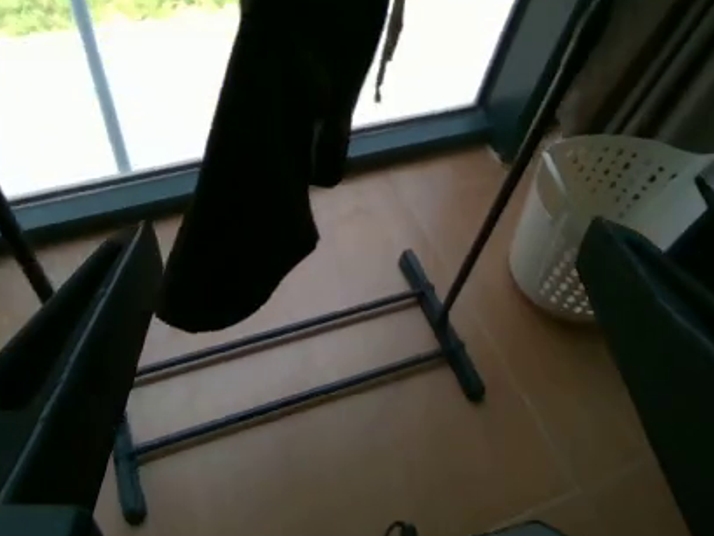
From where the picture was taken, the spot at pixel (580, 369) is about 1.4m away.
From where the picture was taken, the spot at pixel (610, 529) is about 1.2m away.
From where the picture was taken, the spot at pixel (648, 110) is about 1.5m away.
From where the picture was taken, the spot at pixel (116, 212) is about 1.3m away.
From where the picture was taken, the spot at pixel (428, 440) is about 1.2m away.
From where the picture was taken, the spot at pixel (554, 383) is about 1.3m away.
